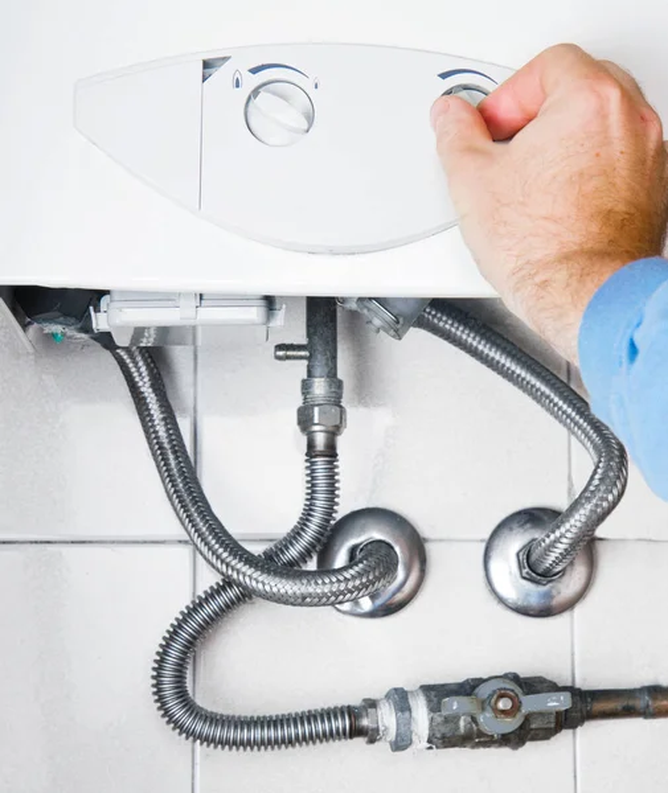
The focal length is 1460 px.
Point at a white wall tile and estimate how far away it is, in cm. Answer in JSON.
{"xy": [388, 438], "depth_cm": 84.7}
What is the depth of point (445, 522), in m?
0.846
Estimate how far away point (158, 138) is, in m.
0.643
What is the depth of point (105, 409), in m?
0.833
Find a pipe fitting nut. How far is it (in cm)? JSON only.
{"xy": [320, 418], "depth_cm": 78.0}
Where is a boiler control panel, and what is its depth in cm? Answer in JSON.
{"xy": [290, 139], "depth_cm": 64.9}
